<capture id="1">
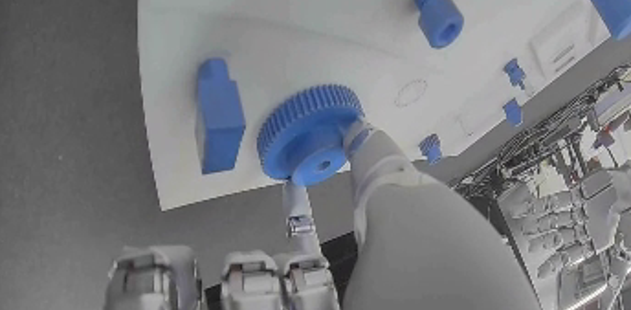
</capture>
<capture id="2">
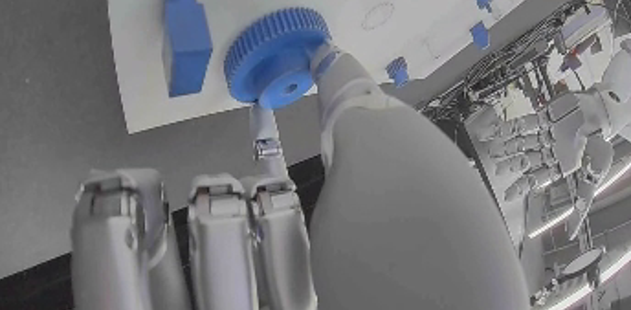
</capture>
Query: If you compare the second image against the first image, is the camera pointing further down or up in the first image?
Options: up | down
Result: up
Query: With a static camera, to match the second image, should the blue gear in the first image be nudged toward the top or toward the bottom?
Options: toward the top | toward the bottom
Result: toward the top
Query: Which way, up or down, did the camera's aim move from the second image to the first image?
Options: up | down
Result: up
